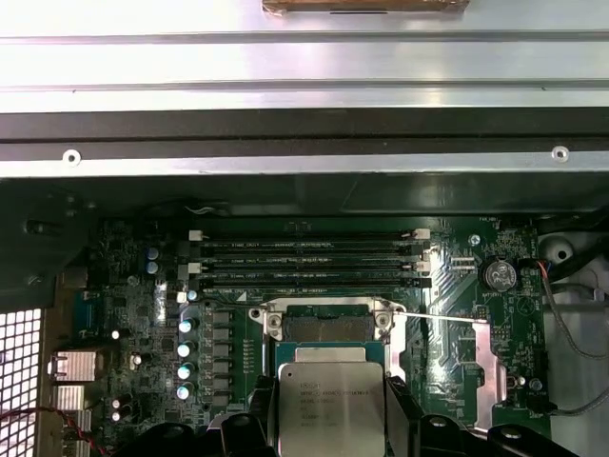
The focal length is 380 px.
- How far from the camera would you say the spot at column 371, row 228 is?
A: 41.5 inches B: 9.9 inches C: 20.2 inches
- B
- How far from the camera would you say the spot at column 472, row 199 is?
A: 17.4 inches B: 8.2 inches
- B
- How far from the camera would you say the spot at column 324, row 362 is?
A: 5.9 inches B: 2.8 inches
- A
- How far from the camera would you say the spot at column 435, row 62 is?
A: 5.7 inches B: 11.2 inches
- B
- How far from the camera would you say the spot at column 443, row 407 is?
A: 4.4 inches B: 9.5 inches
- B
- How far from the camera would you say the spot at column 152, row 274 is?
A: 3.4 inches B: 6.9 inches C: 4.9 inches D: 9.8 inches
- D
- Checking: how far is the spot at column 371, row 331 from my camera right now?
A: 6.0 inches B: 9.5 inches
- B
